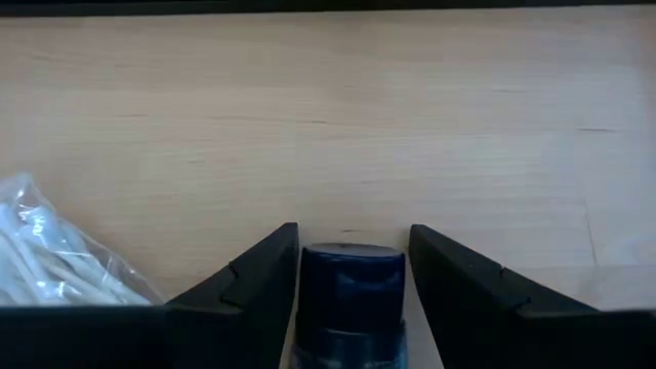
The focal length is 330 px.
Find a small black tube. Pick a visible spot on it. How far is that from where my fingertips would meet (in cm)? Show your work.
Where the fingertips would meet: at (358, 240), depth ≈ 10.9 cm
Small black tube: at (352, 297), depth ≈ 8.3 cm
Ahead = object depth - fingertip depth = 8.3 - 10.9 = -2.6 cm
Right of the fingertips ≈ -0.4 cm
Down from the fingertips ≈ 1.0 cm
Straight-line distance = sqrt(ahead^2 + right^2 + down^2) = sqrt((-2.6)^2 + (-0.4)^2 + 1.0^2) = 2.8 cm
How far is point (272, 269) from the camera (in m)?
0.07
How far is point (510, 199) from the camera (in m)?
0.11
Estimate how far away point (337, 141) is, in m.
0.12
